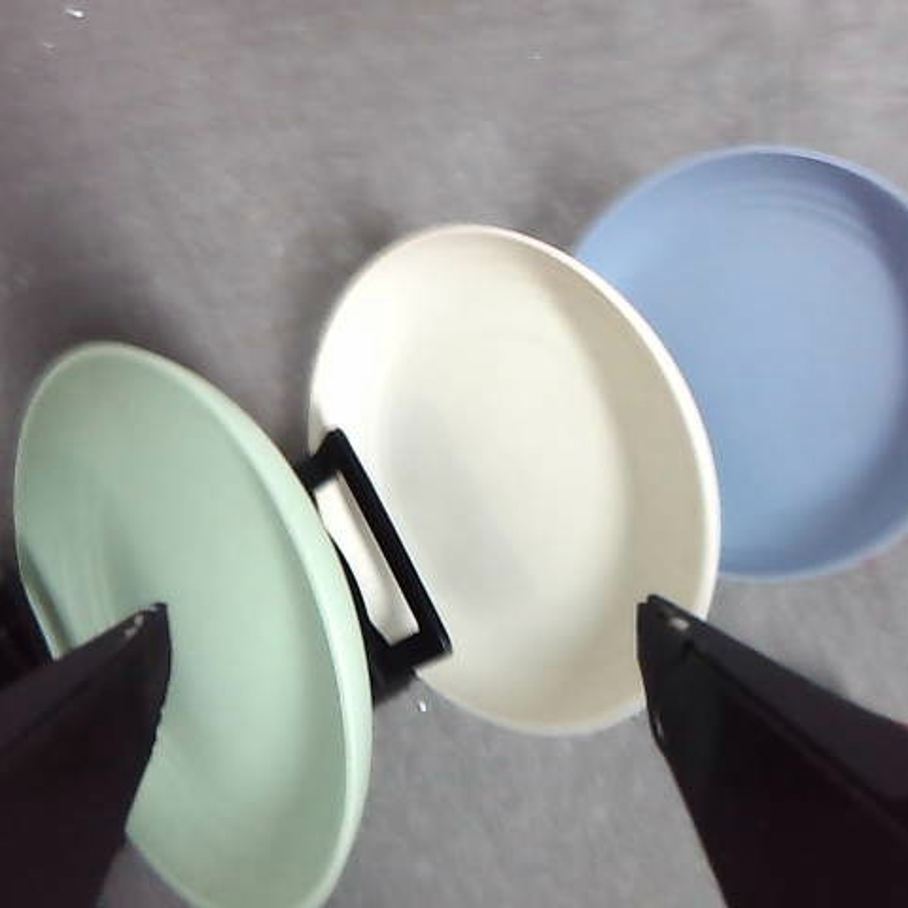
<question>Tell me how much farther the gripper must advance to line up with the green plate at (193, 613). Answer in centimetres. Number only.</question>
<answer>15</answer>
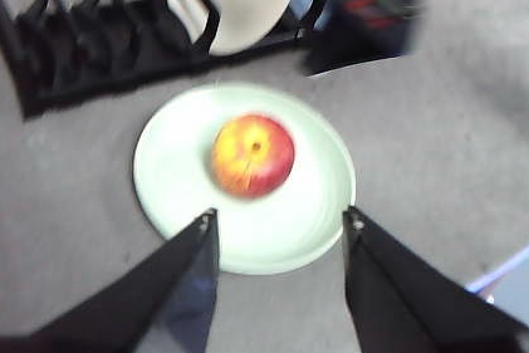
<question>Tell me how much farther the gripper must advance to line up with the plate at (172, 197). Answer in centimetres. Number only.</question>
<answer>33</answer>
